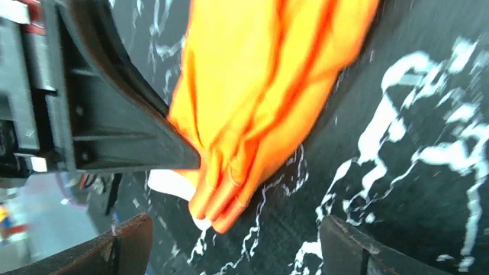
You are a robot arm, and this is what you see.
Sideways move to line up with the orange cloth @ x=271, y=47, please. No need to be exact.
right: 2 centimetres

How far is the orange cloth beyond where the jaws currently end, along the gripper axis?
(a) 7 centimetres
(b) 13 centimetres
a

